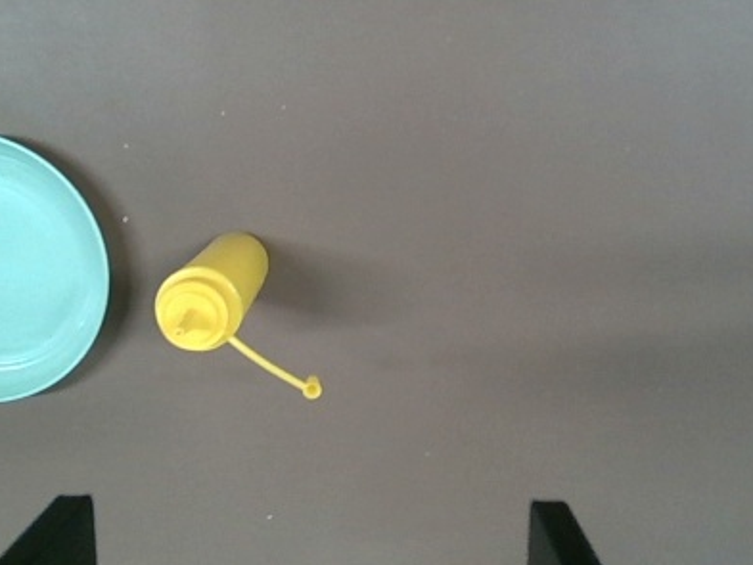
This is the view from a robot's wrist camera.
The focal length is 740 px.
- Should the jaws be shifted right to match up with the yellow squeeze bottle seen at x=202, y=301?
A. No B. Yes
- A
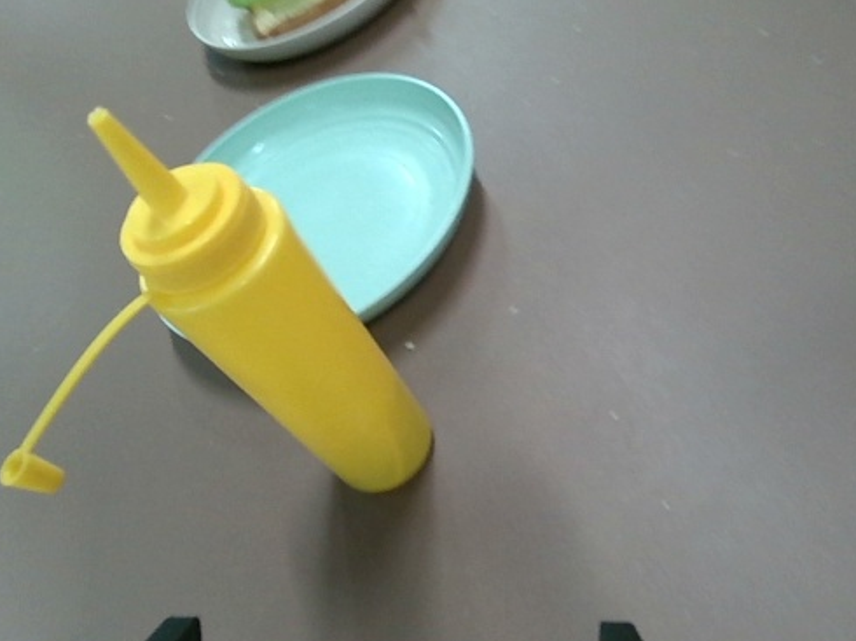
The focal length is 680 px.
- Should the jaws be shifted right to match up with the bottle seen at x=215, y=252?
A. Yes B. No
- B
